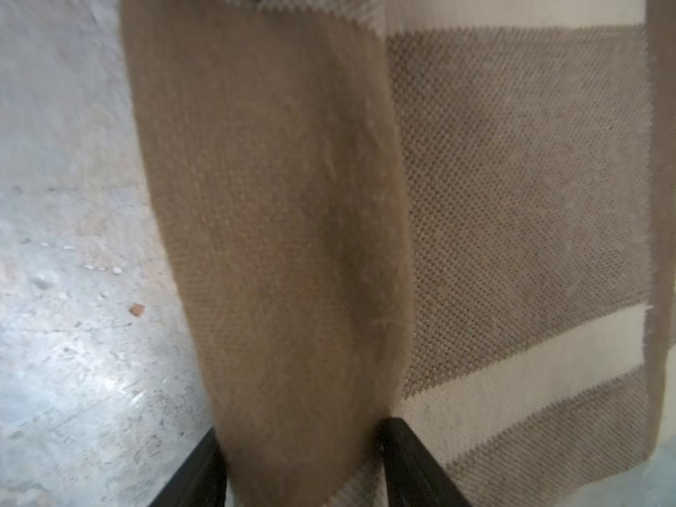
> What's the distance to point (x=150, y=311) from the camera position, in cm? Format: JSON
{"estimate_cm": 8.3}
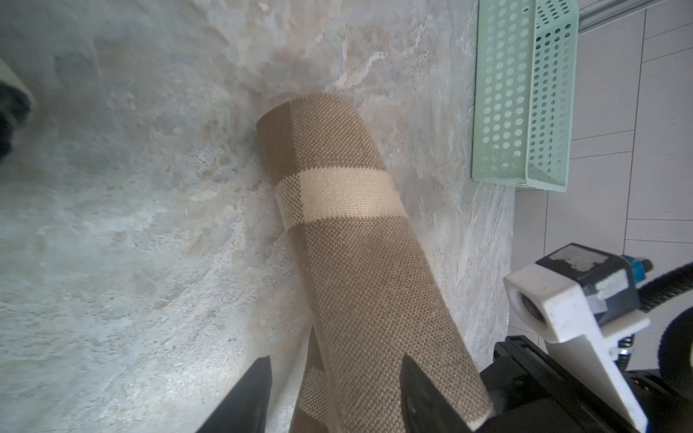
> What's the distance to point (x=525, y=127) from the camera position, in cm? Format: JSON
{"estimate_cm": 34.5}
